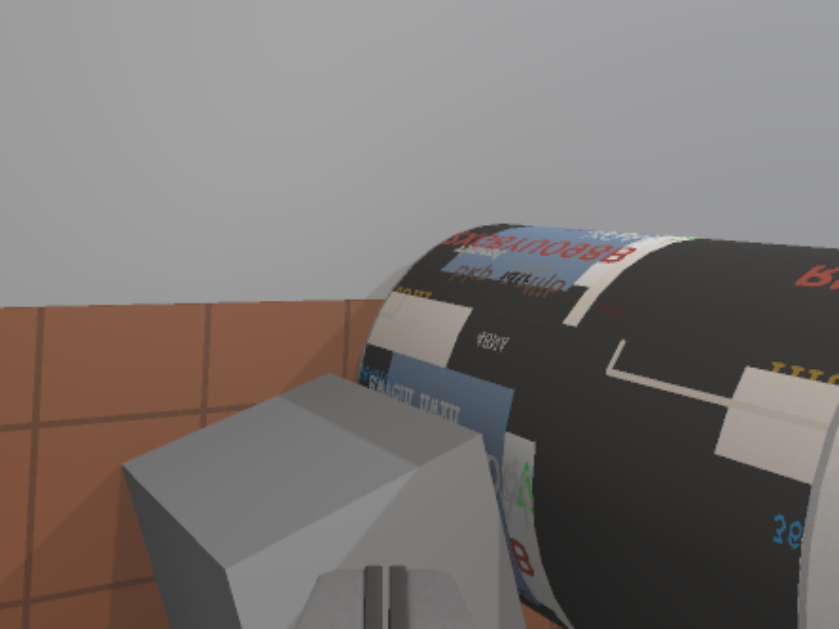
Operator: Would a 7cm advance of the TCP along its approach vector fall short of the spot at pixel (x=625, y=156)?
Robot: Yes
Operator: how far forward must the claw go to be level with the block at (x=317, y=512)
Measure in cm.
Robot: 1.5cm or so.
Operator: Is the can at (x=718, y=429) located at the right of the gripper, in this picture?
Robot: Yes
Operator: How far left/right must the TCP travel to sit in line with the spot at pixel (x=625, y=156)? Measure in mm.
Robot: I'd say 62mm to the right.
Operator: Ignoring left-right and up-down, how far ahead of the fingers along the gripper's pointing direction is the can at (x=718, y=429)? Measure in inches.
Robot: I'd say 0.2in.
